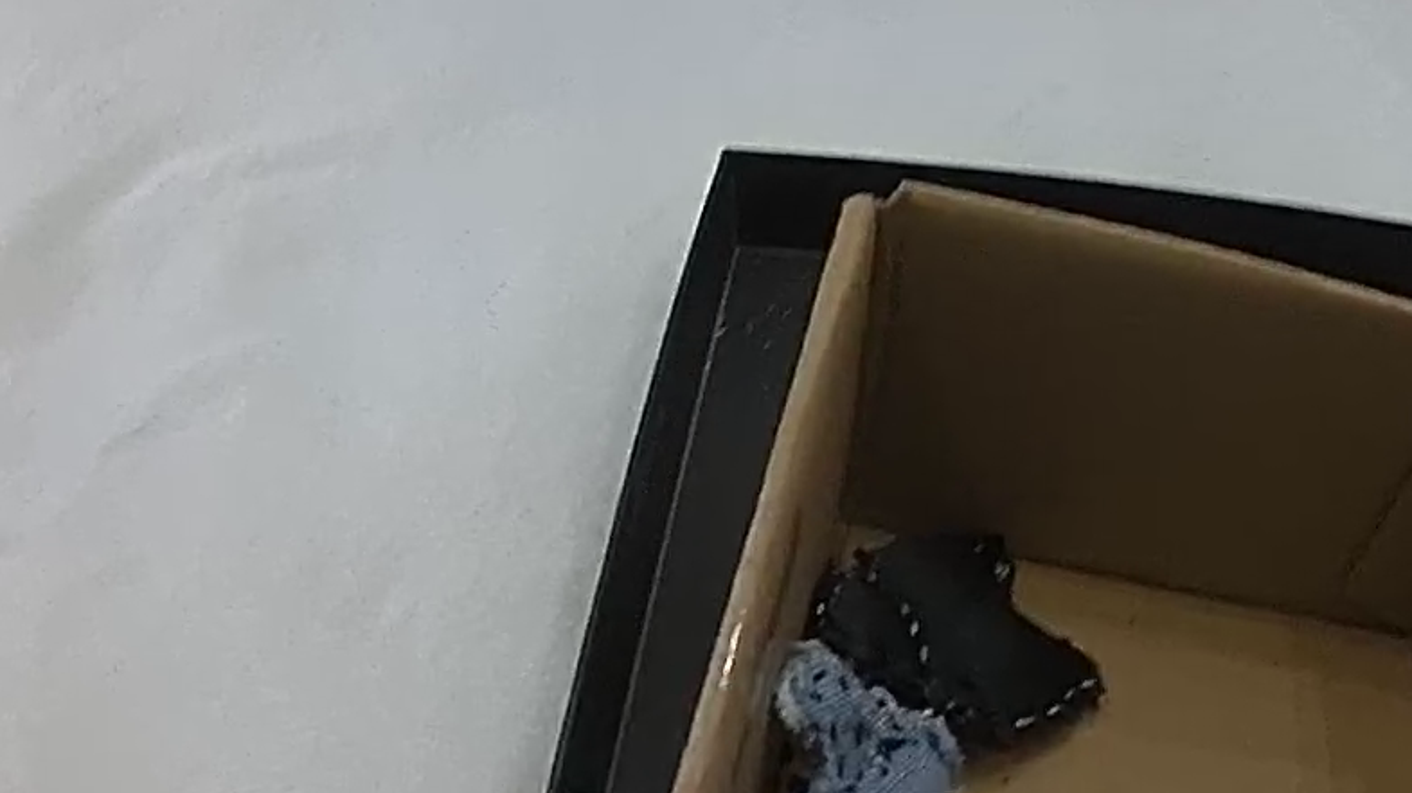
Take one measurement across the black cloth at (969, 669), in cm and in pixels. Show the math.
Actual size ≈ 5.1 cm
Opposite edges: (873, 547), (1028, 743)
Apparent size = √((1028 - 873)² + (743 - 547)²) = 250 px
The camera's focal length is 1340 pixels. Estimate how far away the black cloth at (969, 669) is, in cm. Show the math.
Depth = focal length × actual size / apparent size = 1340 × 5.1 / 250 = 27.3 cm
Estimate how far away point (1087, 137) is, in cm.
43.6
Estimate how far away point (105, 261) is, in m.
0.393
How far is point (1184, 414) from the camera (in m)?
0.259
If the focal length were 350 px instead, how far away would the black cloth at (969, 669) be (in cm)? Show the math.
Depth = focal length × actual size / apparent size = 350 × 5.1 / 250 = 7.1 cm
